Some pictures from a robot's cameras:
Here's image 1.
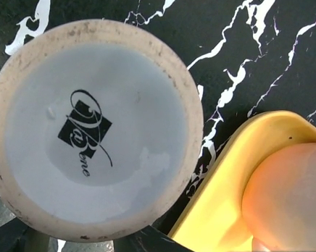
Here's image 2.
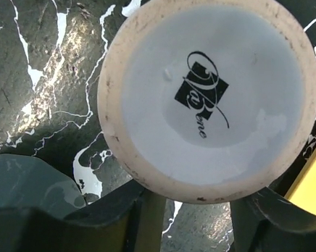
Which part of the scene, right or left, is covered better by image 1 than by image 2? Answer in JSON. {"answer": "right"}
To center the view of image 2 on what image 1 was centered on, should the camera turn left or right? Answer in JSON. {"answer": "right"}
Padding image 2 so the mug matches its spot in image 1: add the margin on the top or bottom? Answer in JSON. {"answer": "top"}
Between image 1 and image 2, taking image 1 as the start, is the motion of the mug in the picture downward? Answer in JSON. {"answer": "no"}
